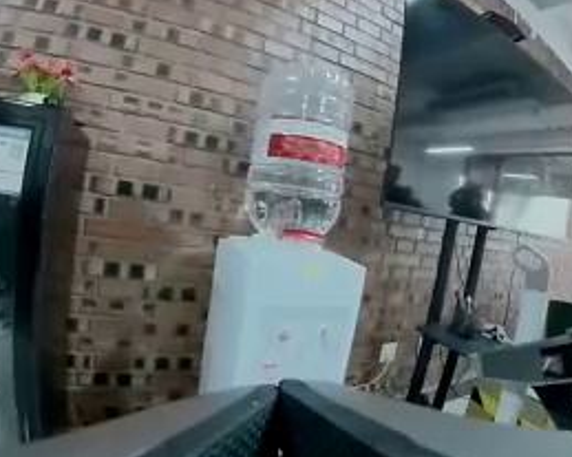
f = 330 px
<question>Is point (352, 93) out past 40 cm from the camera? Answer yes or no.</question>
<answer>yes</answer>
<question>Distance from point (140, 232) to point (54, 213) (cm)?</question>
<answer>42.7 cm</answer>
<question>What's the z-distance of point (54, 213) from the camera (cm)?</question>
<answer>55.5 cm</answer>
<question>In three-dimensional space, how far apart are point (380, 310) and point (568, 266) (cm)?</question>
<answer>244.4 cm</answer>
